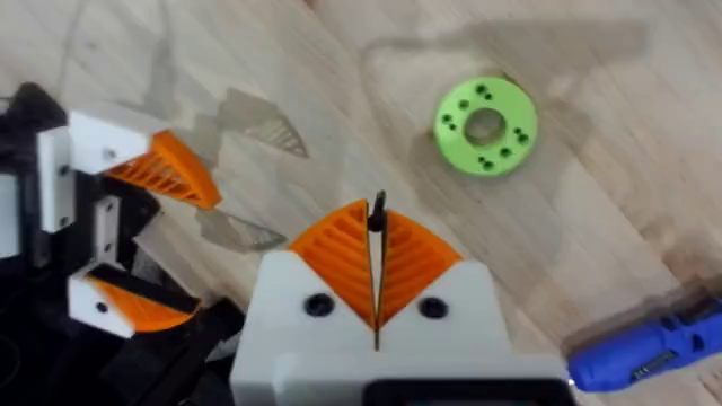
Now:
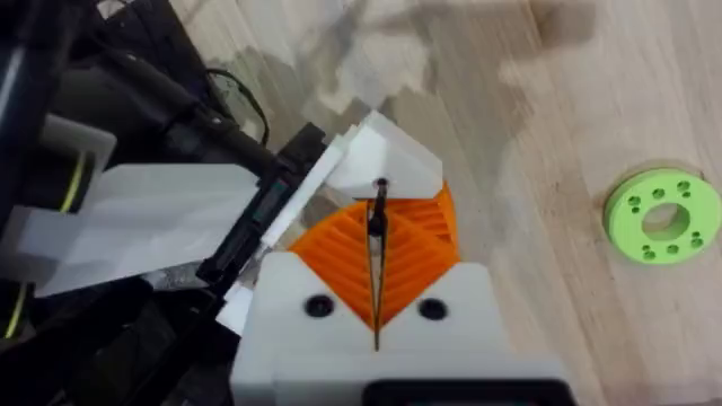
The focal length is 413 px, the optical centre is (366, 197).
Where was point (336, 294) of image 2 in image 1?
on the gripper
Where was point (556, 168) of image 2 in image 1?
[379, 115]
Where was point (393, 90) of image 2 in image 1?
[220, 97]
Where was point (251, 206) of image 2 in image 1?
[14, 205]
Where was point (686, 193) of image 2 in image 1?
[488, 95]
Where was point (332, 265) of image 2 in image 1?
on the gripper
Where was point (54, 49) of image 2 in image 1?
out of view
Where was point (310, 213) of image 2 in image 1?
[205, 228]
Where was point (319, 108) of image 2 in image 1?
[174, 134]
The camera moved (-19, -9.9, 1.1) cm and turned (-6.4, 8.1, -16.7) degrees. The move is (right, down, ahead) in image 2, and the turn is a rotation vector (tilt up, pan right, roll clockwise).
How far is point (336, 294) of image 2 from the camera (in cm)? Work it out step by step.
Match in image 1: it moves with the camera, so can't triangulate
Estimated depth ~ 12.6 cm
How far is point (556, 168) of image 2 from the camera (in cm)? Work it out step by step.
Match in image 1: (379, 115)
Lens distortion: small
With the camera's turn undone = (379, 115) rotated by (6.4, -8.1, 16.7) degrees = (351, 65)
Disparity in x = 351 - 556 = -205 px
Pixels from centre = 351 - 366 = -15 px
Depth = (focal length * move right - pixels from centre * move ahead) / disparity = (413 * (-19) - (-15) * 1.1) / (-205) = (-7847 - (-16.5)) / (-205) = -7830.5 / (-205) = 38.2 cm
